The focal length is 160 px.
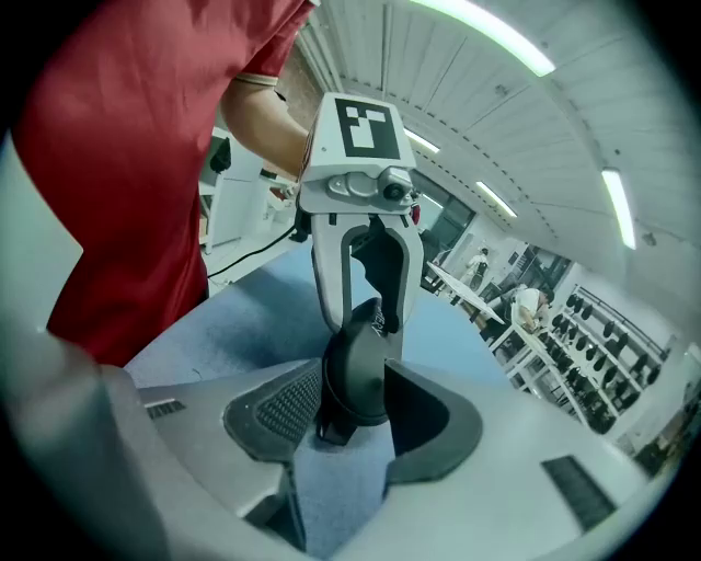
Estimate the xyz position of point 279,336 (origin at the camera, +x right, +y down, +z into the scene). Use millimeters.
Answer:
(-83, 64, 169)

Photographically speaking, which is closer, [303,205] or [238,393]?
[238,393]

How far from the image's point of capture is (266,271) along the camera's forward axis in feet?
0.819

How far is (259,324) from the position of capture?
167 mm

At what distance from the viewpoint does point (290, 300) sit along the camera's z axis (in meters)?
0.226

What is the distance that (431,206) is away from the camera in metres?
4.320

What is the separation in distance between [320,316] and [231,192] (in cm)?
190.5

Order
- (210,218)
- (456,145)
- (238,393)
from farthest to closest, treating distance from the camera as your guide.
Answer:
(456,145) → (210,218) → (238,393)

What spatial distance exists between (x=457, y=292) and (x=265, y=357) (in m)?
1.457

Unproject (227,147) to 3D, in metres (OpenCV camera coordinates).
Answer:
(-0.917, -0.955, 0.819)

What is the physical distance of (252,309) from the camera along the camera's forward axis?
0.178 meters

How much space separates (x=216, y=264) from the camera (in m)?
1.332

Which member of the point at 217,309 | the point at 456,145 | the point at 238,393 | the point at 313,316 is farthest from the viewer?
the point at 456,145

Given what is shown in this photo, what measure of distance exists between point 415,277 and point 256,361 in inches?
6.70

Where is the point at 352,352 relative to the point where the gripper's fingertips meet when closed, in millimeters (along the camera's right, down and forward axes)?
(5, -2, 4)

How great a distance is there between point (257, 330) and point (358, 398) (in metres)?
0.128

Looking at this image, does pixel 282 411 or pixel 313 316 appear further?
pixel 313 316

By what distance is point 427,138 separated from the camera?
2.622 meters

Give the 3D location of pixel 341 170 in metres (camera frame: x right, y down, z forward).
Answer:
(-0.010, -0.081, 0.110)

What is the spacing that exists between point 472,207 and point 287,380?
5.778 m

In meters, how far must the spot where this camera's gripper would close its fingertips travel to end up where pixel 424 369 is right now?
0.052

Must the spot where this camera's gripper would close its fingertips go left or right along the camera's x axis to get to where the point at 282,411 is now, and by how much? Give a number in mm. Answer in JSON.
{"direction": "left", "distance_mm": 29}

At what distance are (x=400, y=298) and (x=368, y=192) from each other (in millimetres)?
94

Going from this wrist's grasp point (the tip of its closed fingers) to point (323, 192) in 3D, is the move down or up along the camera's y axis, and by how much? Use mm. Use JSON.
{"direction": "up", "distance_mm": 123}

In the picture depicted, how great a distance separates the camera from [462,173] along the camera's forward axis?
3162 millimetres

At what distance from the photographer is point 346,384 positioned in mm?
98

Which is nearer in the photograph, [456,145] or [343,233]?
[343,233]
